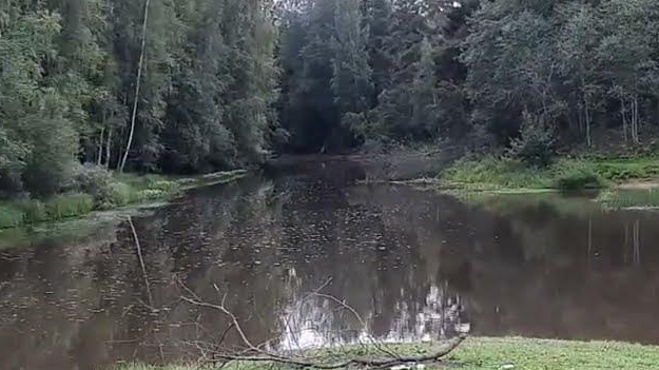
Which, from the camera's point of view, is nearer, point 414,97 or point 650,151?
point 650,151

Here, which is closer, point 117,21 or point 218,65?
point 117,21

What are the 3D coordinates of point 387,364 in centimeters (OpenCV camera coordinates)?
(53, 163, 805)

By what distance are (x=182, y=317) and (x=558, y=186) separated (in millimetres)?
24356

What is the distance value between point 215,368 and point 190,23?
126 ft

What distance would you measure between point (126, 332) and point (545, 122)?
3018 cm

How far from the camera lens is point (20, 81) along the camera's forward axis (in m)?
27.1

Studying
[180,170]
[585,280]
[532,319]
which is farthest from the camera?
[180,170]

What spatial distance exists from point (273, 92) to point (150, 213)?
2578 cm

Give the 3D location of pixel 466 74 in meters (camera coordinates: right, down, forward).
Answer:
(7.41, -5.94, 48.71)

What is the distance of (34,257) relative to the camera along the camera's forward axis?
802 inches

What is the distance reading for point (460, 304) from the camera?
14916mm

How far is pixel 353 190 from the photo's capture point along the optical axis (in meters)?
39.6

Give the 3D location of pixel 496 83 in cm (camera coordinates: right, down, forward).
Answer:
(799, -482, 4317)

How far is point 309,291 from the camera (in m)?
15.9

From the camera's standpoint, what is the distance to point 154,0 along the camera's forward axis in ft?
127

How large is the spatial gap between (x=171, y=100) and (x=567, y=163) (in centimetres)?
1950

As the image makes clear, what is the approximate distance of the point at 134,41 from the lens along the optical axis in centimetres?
3844

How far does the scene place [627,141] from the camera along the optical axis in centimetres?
3523

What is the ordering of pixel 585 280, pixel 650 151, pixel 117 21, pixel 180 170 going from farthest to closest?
1. pixel 180 170
2. pixel 117 21
3. pixel 650 151
4. pixel 585 280

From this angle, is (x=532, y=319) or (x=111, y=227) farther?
(x=111, y=227)

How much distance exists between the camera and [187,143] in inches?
1816

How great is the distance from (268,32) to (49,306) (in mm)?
40585
